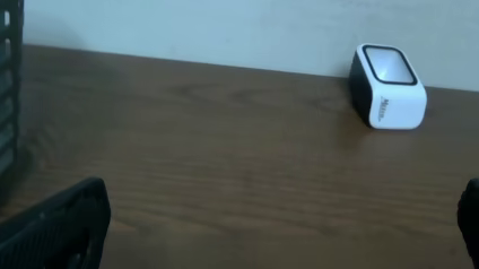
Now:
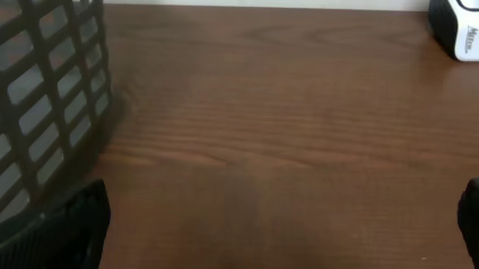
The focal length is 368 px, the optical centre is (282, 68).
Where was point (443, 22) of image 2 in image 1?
[361, 90]
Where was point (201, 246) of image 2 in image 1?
out of view
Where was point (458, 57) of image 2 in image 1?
[371, 124]
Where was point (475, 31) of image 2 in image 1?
[386, 101]
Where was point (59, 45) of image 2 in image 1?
out of view
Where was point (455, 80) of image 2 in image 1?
[369, 147]
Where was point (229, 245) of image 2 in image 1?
out of view
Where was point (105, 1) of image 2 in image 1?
[22, 42]
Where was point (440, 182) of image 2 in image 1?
[349, 248]
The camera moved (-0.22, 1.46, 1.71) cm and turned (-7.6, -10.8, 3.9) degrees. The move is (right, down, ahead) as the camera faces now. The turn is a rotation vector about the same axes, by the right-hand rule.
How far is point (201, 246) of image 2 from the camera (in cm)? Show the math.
In image 1: out of view, so can't triangulate
Estimated depth ≈ 25.6 cm
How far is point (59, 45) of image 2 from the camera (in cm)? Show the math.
In image 1: out of view, so can't triangulate
Estimated depth ≈ 24.4 cm
